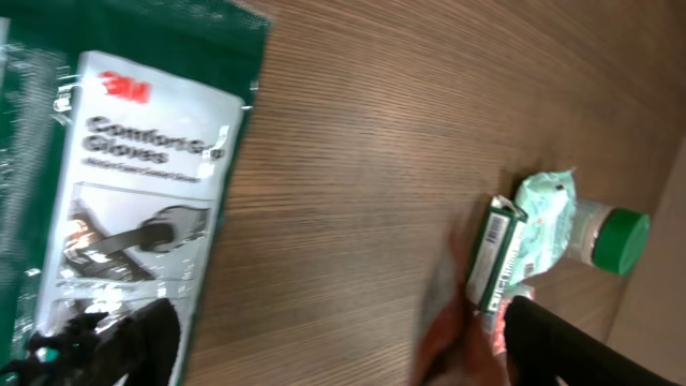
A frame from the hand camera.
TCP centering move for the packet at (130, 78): Left by 7.7 cm, up by 5.5 cm.
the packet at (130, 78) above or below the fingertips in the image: Above.
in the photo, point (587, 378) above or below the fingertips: Below.
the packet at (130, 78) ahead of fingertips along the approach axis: 6.1 cm.
